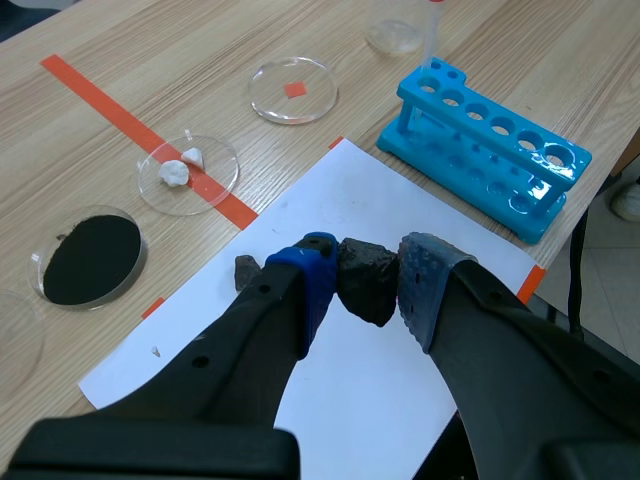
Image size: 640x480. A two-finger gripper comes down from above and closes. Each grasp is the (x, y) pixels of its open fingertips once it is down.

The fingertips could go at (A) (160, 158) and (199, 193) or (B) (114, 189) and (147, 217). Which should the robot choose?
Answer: A

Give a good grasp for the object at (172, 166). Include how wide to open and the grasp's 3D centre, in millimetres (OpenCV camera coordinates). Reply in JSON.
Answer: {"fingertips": [[171, 156], [182, 200]], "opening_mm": 52, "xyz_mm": [-132, -63, 352]}

